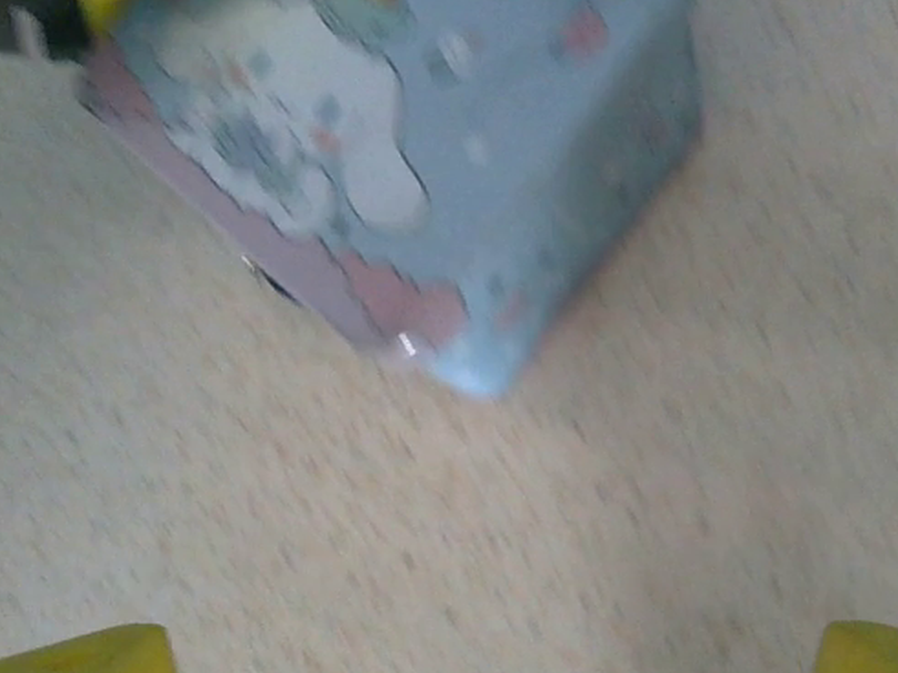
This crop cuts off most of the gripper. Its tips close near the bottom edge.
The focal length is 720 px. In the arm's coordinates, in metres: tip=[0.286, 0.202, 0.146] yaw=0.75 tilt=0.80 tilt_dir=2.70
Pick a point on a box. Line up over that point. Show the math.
Box: pixel (443, 130)
Where the gripper would land: (650, 618)
Offset right in the image ≈ -0.032 m
Offset up in the image ≈ 0.123 m
Image right, in the arm's axes = (cos(yaw), sin(yaw)) = (cos(0.75), sin(0.75)) = (0.732, 0.682)
Image up, in the arm's axes = (-sin(yaw), cos(yaw)) = (-0.682, 0.732)
Move = offset right · image right + offset up · image up = -0.032 · (0.732, 0.682) + 0.123 · (-0.682, 0.732) = (-0.107, 0.068) m
New position = tip + move = (0.286, 0.202) + (-0.107, 0.068) = (0.179, 0.270) m
Distance to move = √((-0.107)² + 0.068²) = 0.127 m
Lined up before the move (within 0.02 m)? 0.127 ≥ 0.02, so no
